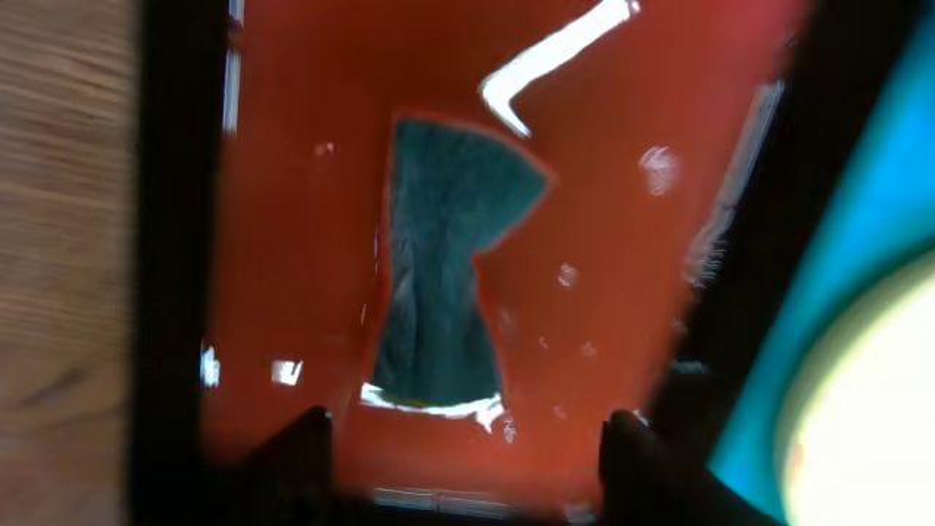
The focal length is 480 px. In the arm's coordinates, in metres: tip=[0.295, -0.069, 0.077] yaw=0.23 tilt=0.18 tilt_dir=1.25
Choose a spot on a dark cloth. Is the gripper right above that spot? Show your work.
Dark cloth: pixel (440, 278)
Going straight down, the gripper lands at: (449, 313)
Error right in the picture ≈ -0.003 m
Error up in the picture ≈ 0.012 m
Picture right, in the arm's axes = (cos(yaw), sin(yaw)) = (cos(0.23), sin(0.23)) = (0.974, 0.228)
Picture up, in the arm's axes = (-sin(yaw), cos(yaw)) = (-0.228, 0.974)
Move = error right × picture right + error up × picture up = -0.003 × (0.974, 0.228) + 0.012 × (-0.228, 0.974) = (-0.006, 0.011) m
Goal = tip + move = (0.295, -0.069) + (-0.006, 0.011) = (0.289, -0.058) m
Length of the move = √((-0.006)² + 0.011²) = 0.013 m
Lined up (within 0.02 m)? 0.013 < 0.02, so yes
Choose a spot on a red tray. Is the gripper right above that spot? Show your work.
Red tray: pixel (614, 294)
Going straight down, the gripper lands at: (449, 313)
Error right in the picture ≈ 0.060 m
Error up in the picture ≈ -0.002 m
Picture right, in the arm's axes = (cos(yaw), sin(yaw)) = (cos(0.23), sin(0.23)) = (0.974, 0.228)
Picture up, in the arm's axes = (-sin(yaw), cos(yaw)) = (-0.228, 0.974)
Move = error right × picture right + error up × picture up = 0.060 × (0.974, 0.228) + (-0.002) × (-0.228, 0.974) = (0.059, 0.012) m
Goal = tip + move = (0.295, -0.069) + (0.059, 0.012) = (0.354, -0.057) m
Length of the move = √(0.059² + 0.012²) = 0.060 m
Lined up (within 0.02 m)? 0.060 ≥ 0.02, so no
